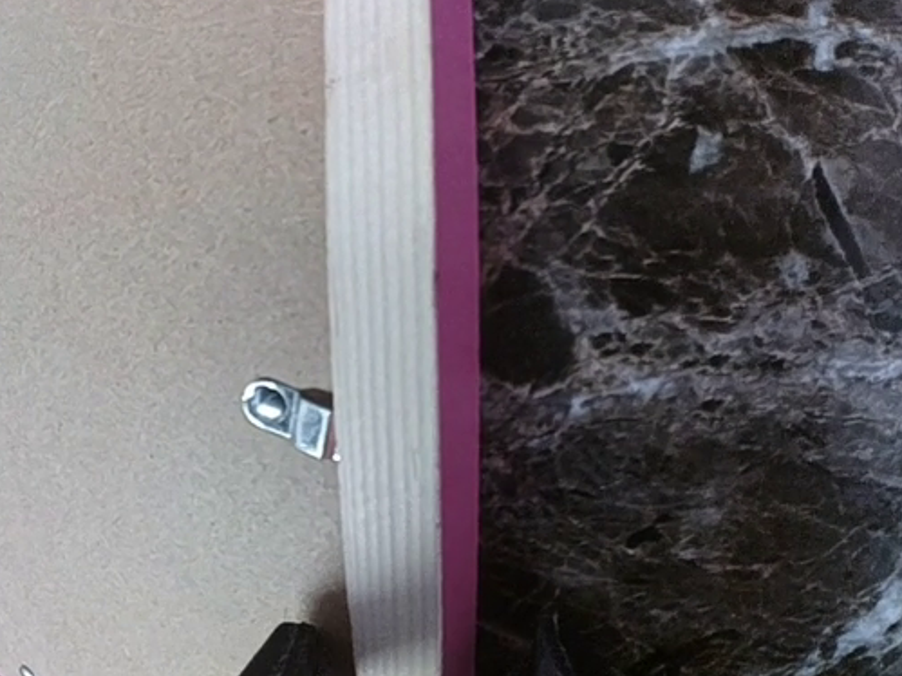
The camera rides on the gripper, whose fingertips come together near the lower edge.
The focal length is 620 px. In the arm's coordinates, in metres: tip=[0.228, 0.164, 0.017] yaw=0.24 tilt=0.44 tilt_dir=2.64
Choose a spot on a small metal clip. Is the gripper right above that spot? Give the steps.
Small metal clip: pixel (291, 414)
Spot straight below the gripper: (425, 650)
Gap right in the picture ≈ -0.021 m
Gap up in the picture ≈ 0.039 m
Picture right, in the arm's axes = (cos(yaw), sin(yaw)) = (cos(0.24), sin(0.24)) = (0.971, 0.238)
Picture up, in the arm's axes = (-sin(yaw), cos(yaw)) = (-0.238, 0.971)
Move = gap right × picture right + gap up × picture up = -0.021 × (0.971, 0.238) + 0.039 × (-0.238, 0.971) = (-0.030, 0.033) m
Target = tip + move = (0.228, 0.164) + (-0.030, 0.033) = (0.198, 0.197) m
Distance to move = √((-0.030)² + 0.033²) = 0.045 m
Lined up (within 0.02 m)? 0.045 ≥ 0.02, so no
